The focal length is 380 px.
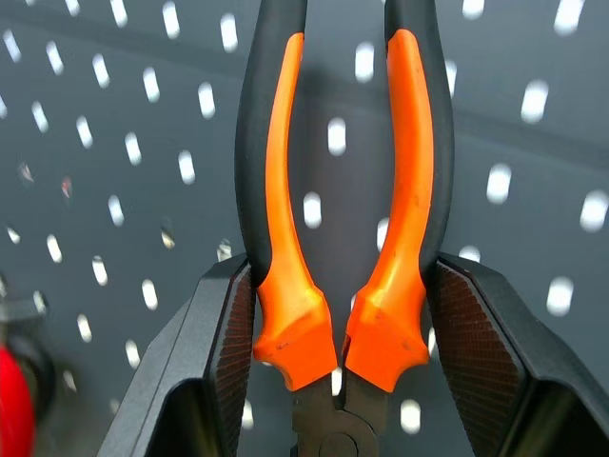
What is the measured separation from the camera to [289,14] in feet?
0.27

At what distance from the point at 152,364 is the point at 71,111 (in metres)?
0.12

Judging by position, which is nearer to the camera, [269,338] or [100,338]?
[269,338]

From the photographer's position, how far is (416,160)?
84 millimetres

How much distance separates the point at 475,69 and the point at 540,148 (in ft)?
0.10

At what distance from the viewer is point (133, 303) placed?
0.13 meters

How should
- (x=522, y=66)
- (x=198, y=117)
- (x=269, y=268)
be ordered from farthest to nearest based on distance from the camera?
(x=198, y=117) → (x=522, y=66) → (x=269, y=268)

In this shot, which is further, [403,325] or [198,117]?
[198,117]

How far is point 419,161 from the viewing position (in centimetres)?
8.4

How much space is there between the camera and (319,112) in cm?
11.7

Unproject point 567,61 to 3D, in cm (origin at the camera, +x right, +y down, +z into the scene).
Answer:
(7.3, -4.5, 10.2)

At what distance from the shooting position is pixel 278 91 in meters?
0.08

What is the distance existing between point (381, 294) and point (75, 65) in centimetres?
13.4

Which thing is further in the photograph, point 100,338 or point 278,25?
point 100,338

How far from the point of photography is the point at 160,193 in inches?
5.10

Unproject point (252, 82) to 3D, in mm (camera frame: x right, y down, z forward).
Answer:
(-10, -32, 83)

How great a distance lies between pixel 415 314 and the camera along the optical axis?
0.279ft

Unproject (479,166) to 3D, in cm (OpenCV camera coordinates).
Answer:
(5.2, -1.8, 10.9)

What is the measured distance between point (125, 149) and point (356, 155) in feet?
0.26

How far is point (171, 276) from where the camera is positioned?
13.0 centimetres

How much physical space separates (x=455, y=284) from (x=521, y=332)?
0.058 feet

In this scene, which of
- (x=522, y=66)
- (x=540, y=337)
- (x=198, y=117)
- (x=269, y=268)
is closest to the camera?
(x=540, y=337)

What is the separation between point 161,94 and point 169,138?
0.050ft
